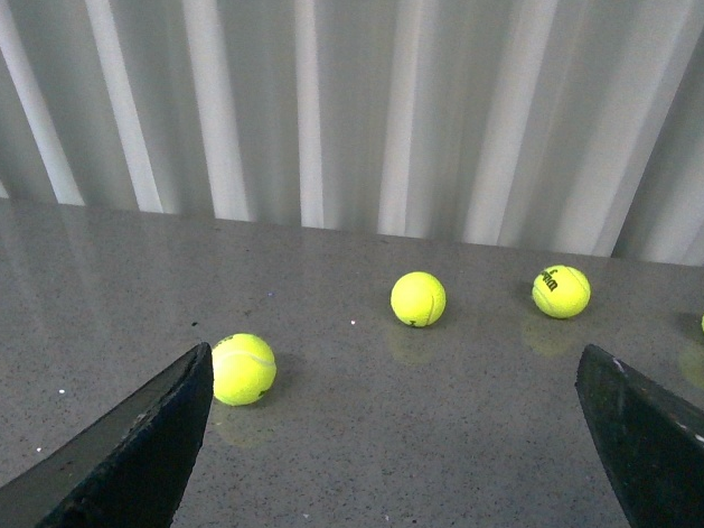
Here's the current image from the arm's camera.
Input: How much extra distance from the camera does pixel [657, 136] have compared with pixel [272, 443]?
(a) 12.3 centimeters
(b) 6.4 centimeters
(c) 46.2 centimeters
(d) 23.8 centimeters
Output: (d) 23.8 centimeters
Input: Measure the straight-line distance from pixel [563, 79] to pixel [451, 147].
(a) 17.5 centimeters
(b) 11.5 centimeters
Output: (a) 17.5 centimeters
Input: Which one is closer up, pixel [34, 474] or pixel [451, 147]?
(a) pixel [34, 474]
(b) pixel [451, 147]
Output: (a) pixel [34, 474]
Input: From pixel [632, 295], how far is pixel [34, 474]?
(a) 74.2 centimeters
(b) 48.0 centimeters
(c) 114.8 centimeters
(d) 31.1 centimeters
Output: (a) 74.2 centimeters
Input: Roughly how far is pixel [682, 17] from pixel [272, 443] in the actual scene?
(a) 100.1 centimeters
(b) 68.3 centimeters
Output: (b) 68.3 centimeters
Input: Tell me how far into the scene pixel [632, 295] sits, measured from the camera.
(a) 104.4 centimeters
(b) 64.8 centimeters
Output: (b) 64.8 centimeters
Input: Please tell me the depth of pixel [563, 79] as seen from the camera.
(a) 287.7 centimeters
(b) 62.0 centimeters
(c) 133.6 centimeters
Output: (b) 62.0 centimeters
